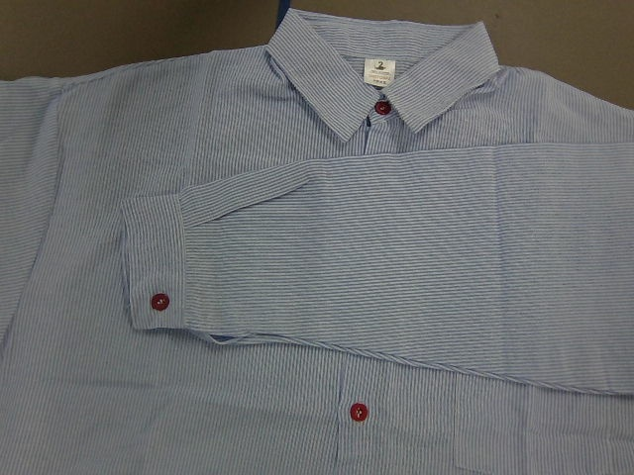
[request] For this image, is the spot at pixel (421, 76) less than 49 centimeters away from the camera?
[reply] yes
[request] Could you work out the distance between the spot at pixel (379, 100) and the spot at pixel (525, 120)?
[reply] about 12.3 centimeters
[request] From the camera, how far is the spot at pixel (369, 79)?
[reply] about 38.4 centimeters
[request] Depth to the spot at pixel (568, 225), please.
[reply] about 36.4 centimeters
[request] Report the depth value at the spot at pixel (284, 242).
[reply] about 35.8 centimeters
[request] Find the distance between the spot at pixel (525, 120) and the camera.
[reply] about 38.3 centimeters
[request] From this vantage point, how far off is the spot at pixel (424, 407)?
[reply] about 33.6 centimeters
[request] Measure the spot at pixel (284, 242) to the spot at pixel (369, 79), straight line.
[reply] about 15.5 centimeters
